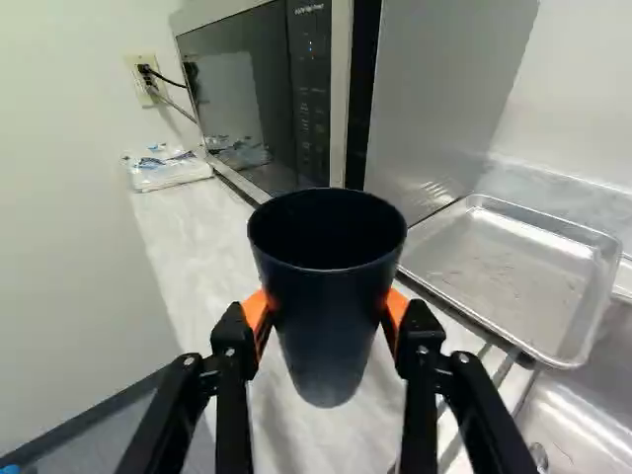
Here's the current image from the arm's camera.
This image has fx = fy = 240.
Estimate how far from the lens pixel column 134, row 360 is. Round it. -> 93 centimetres
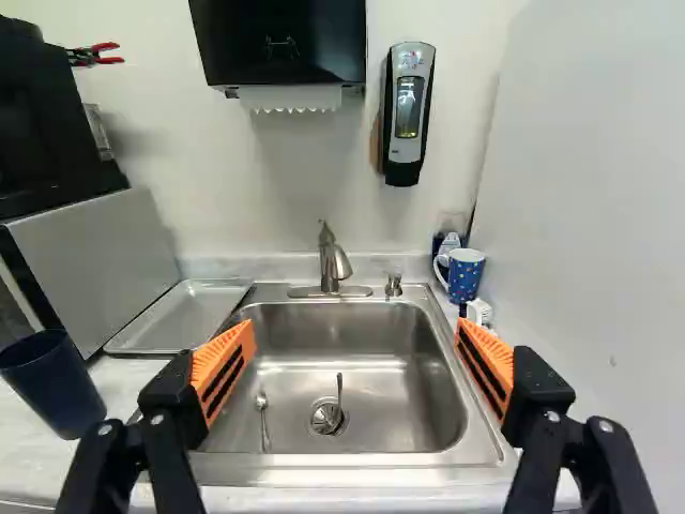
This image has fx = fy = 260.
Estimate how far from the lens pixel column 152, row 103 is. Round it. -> 66 centimetres
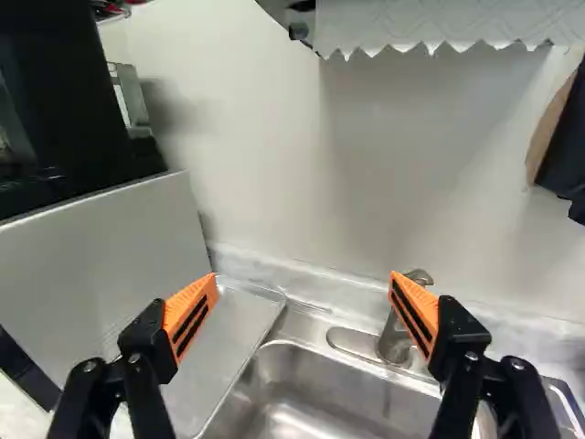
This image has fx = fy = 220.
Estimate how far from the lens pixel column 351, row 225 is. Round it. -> 46 centimetres
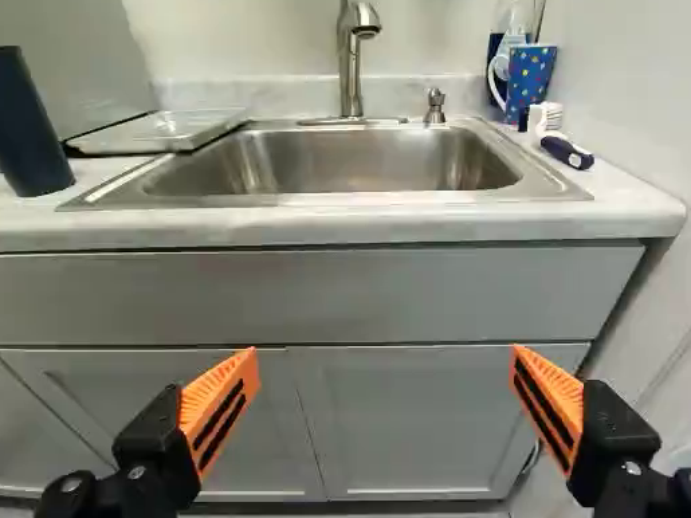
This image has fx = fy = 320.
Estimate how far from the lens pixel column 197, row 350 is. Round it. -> 47 centimetres
